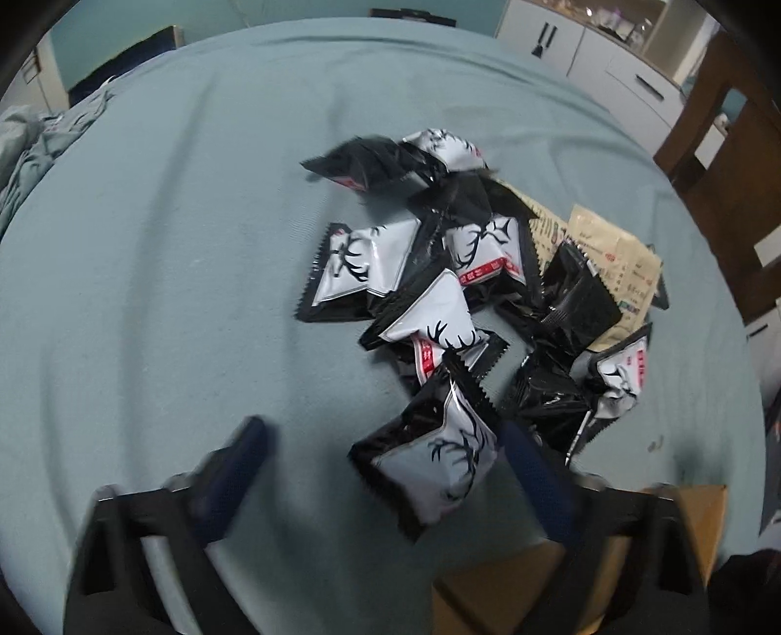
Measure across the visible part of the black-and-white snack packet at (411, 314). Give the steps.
Real span ≈ 4.2 cm
Opposite edges: (365, 331), (464, 297)
Span in the image = sqrt((464 - 365)^2 + (331 - 297)^2) = 105 px
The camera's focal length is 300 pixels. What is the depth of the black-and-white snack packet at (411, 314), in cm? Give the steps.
Distance from the camera = focal length * real span / span in the image = 300 * 4.2 / 105 = 12.0 cm
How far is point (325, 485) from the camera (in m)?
0.113
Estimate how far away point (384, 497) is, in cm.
10.0
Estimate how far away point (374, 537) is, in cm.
10.8
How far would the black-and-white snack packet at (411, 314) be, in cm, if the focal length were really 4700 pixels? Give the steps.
Distance from the camera = focal length * real span / span in the image = 4700 * 4.2 / 105 = 188.0 cm
